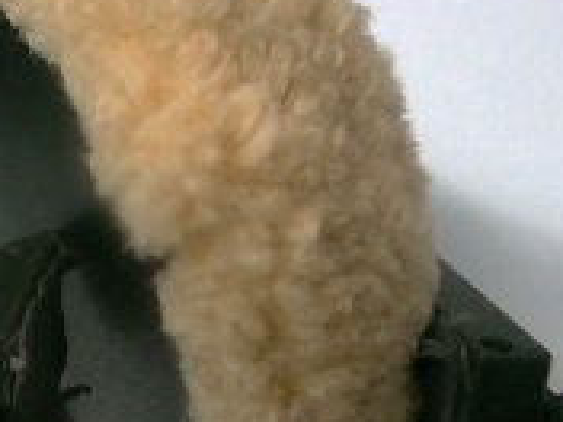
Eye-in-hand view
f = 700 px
Find the distance between the spot at (273, 273) and the spot at (132, 119).
Options: 2.1cm | 0.5cm | 1.0cm
Answer:
2.1cm
Find the distance between the spot at (385, 36) and the spot at (110, 126).
Options: 32.1cm | 55.1cm | 10.9cm | 18.7cm
Answer:
18.7cm
Find the distance between the spot at (443, 1) and the spot at (468, 71).
Options: 1.9cm | 3.3cm
Answer:
3.3cm
Tell me whether the spot at (132, 119) is closer to the camera than the spot at (468, 71).
Options: Yes | No
Answer:
Yes
How far from the camera would you say the spot at (443, 1) is?
Options: 13.8cm | 24.7cm
Answer:
24.7cm
Identify the one closer to the camera: the spot at (385, 36) or the spot at (273, 273).
Options: the spot at (385, 36) | the spot at (273, 273)
Answer:
the spot at (273, 273)
camera to the spot at (503, 420) distance pls
Options: 16.2cm | 7.6cm
Answer:
7.6cm
